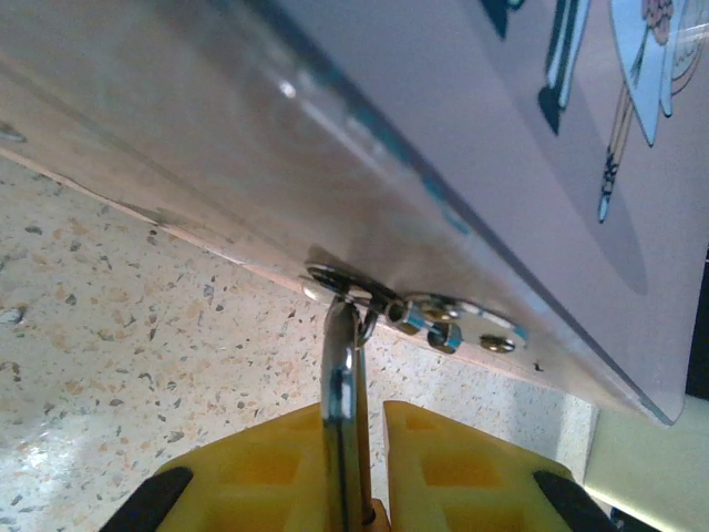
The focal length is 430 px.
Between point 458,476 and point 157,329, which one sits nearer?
point 458,476

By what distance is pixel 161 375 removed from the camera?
114mm

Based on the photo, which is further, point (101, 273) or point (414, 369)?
point (414, 369)

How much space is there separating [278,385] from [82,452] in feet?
0.18

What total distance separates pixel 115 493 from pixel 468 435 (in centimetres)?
9.4

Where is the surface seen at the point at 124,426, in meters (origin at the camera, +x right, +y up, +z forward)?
(-0.059, -0.041, 0.109)

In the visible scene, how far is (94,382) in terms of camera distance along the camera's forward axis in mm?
103

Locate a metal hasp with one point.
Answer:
[443,321]

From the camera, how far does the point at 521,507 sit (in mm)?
56

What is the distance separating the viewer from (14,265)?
89 mm

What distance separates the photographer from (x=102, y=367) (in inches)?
4.09

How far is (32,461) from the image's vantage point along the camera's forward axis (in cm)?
9.7

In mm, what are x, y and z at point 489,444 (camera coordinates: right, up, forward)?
(22, -29, 69)

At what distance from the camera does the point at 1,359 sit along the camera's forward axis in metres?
0.09

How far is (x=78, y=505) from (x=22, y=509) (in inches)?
0.45

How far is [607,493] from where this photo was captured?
400 mm

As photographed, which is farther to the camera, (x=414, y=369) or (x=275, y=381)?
(x=414, y=369)

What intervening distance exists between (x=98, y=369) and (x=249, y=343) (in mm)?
42

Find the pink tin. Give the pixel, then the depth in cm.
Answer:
(499, 166), 4.5 cm
